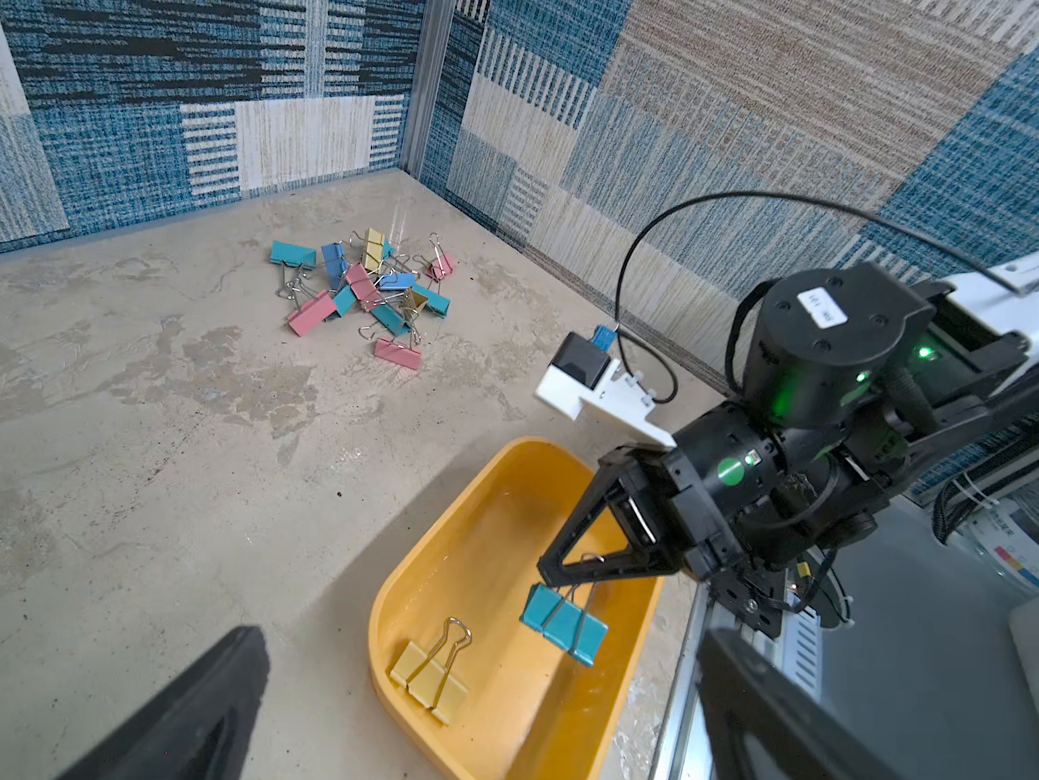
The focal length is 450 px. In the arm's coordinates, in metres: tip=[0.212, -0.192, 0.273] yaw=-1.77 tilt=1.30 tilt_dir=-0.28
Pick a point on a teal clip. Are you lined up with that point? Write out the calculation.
Teal clip: at (565, 625)
Where the gripper would land if lowered vertically: below the picture
Gap right in the picture ≈ 0.102 m
Gap up in the picture ≈ 0.078 m
Picture right, in the arm's axes = (cos(yaw), sin(yaw)) = (cos(-1.77), sin(-1.77)) = (-0.198, -0.980)
Picture up, in the arm's axes = (-sin(yaw), cos(yaw)) = (0.980, -0.198)
Move = gap right · picture right + gap up · picture up = 0.102 · (-0.198, -0.980) + 0.078 · (0.980, -0.198) = (0.056, -0.115) m
Goal = tip + move = (0.212, -0.192) + (0.056, -0.115) = (0.268, -0.307) m
Length of the move = √(0.056² + (-0.115)²) = 0.128 m
Lined up (within 0.02 m)? 0.128 ≥ 0.02, so no
